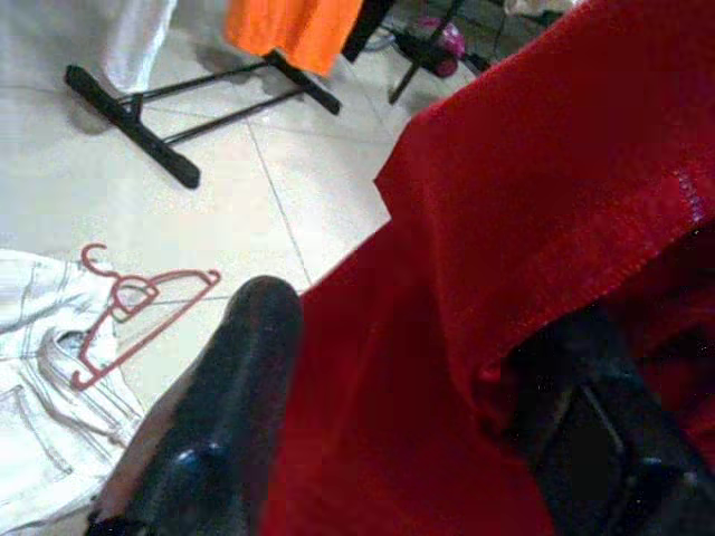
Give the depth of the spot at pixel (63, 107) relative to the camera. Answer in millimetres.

919

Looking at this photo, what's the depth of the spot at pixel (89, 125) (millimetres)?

926

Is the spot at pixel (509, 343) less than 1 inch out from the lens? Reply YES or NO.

NO

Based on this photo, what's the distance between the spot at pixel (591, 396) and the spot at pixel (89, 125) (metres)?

1.091

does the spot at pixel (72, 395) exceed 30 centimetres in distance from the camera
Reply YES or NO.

YES

